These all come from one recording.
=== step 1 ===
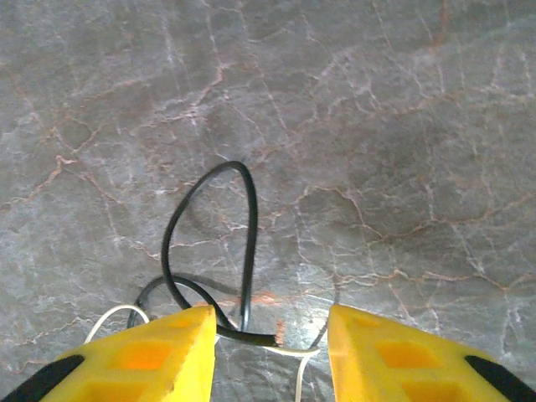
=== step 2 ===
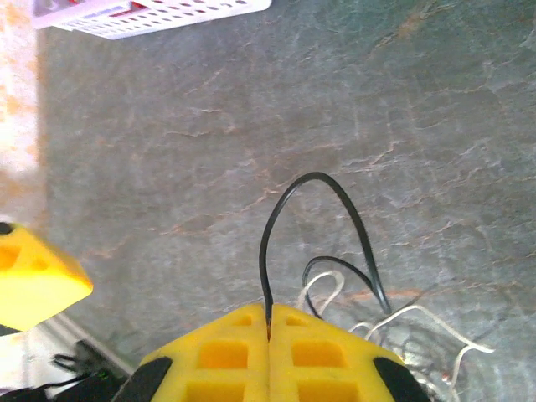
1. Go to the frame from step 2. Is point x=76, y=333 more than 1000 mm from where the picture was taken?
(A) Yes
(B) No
B
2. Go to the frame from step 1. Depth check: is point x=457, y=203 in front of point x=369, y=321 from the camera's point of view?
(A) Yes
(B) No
B
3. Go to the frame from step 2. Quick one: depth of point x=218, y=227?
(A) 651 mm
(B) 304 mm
B
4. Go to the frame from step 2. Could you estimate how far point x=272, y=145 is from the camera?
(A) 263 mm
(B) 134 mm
A
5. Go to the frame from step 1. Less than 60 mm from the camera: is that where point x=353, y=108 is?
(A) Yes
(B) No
B
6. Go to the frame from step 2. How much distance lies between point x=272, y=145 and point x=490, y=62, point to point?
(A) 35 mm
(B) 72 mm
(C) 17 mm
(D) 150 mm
D
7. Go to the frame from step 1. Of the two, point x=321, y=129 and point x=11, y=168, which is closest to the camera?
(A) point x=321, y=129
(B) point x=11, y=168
A
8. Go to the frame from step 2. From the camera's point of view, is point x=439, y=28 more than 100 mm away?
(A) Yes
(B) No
A
